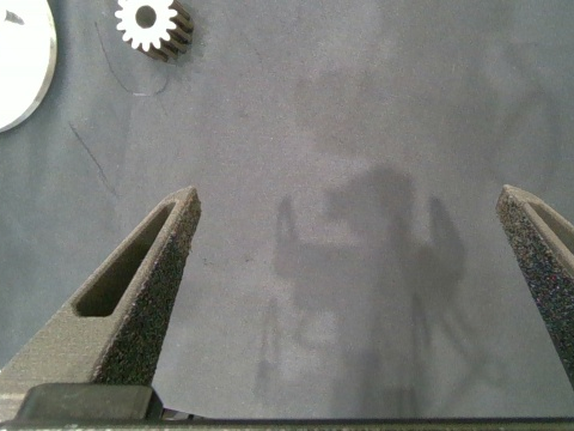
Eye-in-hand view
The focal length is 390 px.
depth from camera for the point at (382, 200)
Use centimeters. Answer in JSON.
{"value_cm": 26.3}
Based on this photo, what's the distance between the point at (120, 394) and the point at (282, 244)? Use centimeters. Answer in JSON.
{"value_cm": 21.5}
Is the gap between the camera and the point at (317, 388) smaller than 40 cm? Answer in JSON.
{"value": true}
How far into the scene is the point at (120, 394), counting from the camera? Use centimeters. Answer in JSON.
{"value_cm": 6.6}
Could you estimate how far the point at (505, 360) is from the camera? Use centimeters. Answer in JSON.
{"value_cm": 25.7}
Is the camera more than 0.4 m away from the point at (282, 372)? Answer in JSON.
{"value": false}
